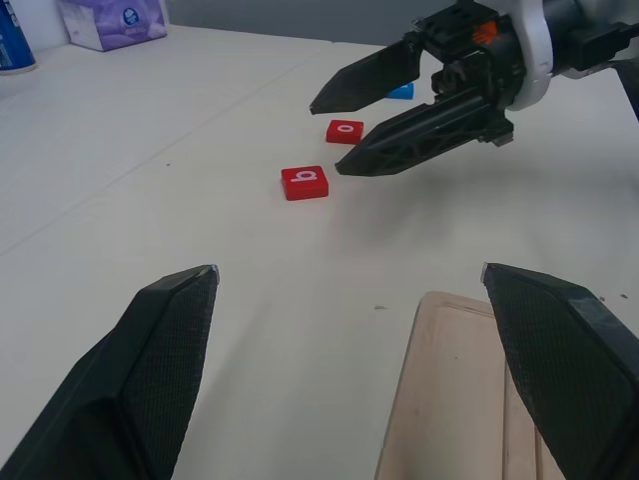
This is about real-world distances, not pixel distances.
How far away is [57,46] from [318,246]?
2.131ft

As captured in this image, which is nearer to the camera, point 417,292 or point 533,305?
point 533,305

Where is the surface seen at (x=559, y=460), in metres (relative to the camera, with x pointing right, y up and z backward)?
(0.044, -0.040, -0.072)

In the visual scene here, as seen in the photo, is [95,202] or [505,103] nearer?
[505,103]

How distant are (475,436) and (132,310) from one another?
0.14 metres

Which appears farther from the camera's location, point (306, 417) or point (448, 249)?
point (448, 249)

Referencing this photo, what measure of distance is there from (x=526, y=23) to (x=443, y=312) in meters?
0.15

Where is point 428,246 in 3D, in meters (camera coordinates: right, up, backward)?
(0.068, -0.002, -0.246)

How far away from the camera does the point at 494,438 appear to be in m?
0.15

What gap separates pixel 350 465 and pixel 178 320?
10.8 cm

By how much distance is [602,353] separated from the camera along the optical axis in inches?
2.42

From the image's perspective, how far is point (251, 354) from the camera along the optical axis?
186 mm

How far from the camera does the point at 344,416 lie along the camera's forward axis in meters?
0.16

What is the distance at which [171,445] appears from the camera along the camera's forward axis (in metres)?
0.07

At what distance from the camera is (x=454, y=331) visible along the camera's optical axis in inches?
7.64

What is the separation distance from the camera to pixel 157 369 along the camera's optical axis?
0.07 meters

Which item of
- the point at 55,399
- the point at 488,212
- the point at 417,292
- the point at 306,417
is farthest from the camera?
the point at 488,212

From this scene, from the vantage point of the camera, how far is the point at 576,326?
0.07 meters

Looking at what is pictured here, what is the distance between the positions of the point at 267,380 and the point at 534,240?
18.9 centimetres

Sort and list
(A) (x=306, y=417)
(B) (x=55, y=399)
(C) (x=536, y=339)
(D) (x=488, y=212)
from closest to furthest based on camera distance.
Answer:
(B) (x=55, y=399) → (C) (x=536, y=339) → (A) (x=306, y=417) → (D) (x=488, y=212)

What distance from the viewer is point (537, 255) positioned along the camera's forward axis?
24.0 cm

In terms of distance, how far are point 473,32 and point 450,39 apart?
0.038ft

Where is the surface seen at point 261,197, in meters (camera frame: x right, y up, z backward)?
(-0.043, 0.033, -0.291)
